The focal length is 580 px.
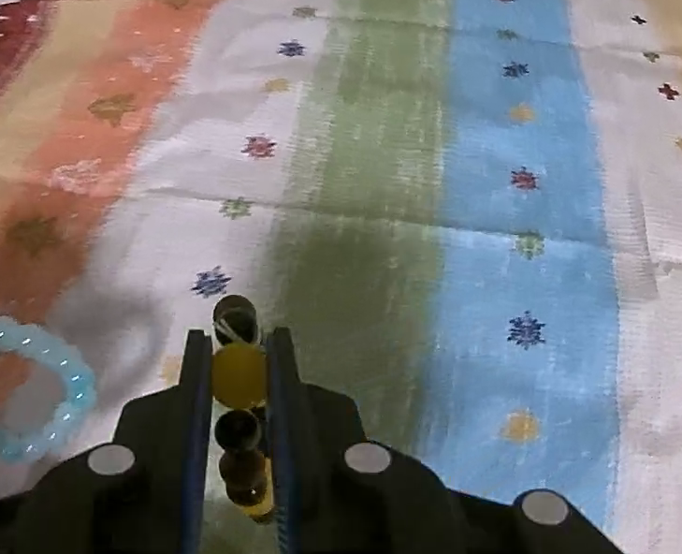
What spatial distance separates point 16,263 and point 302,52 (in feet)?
0.935

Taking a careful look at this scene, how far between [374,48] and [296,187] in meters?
0.165

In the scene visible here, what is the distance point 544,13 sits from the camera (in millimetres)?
487

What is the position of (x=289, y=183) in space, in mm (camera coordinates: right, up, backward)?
(-34, 63, -384)

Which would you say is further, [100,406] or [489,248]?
[489,248]

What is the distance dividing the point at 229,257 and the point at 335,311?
0.076 metres

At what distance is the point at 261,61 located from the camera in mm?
451

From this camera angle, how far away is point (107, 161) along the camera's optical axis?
0.397m

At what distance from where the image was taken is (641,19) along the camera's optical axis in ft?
1.596

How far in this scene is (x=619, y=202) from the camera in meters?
0.370

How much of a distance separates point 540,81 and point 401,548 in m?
0.442

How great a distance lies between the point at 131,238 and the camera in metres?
0.361

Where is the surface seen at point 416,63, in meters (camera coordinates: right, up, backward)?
(0.067, 0.173, -0.449)

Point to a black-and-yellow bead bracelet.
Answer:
(239, 369)

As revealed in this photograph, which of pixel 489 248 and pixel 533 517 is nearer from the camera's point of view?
pixel 533 517

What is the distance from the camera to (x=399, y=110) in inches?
16.47

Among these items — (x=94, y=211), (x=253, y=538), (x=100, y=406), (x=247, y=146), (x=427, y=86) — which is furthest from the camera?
(x=427, y=86)

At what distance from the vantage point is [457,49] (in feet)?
1.506
